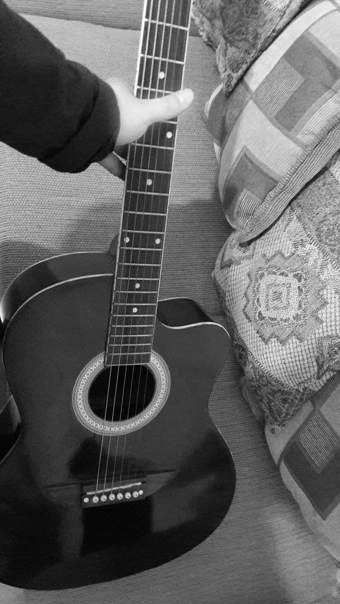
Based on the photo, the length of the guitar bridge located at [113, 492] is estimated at 0.092 m.
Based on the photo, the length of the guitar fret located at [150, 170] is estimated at 0.055 m.
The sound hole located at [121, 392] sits 1.087 m from the camera.
